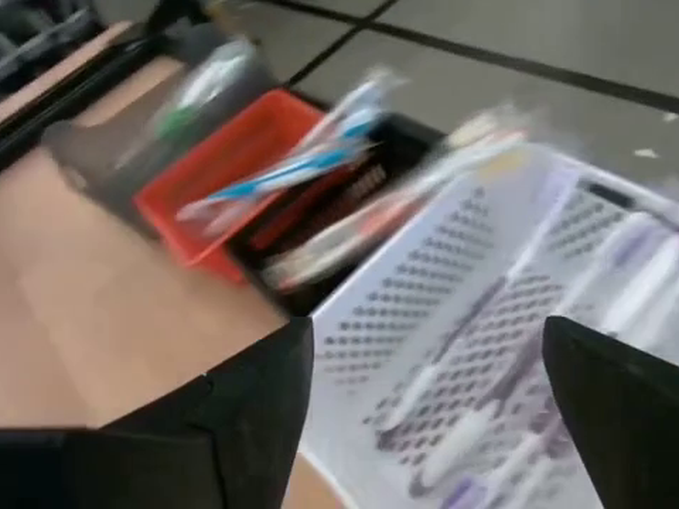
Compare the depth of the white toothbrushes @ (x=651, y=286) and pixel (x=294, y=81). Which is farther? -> pixel (x=294, y=81)
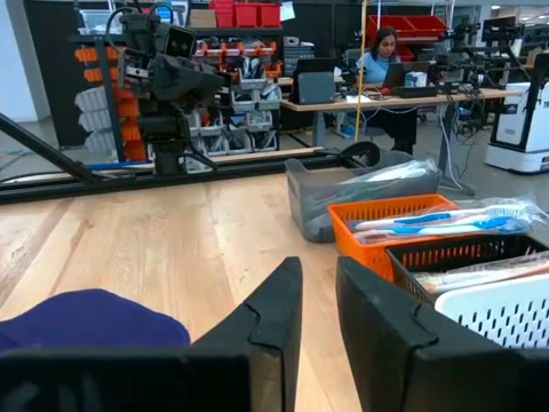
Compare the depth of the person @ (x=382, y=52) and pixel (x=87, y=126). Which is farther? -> person @ (x=382, y=52)
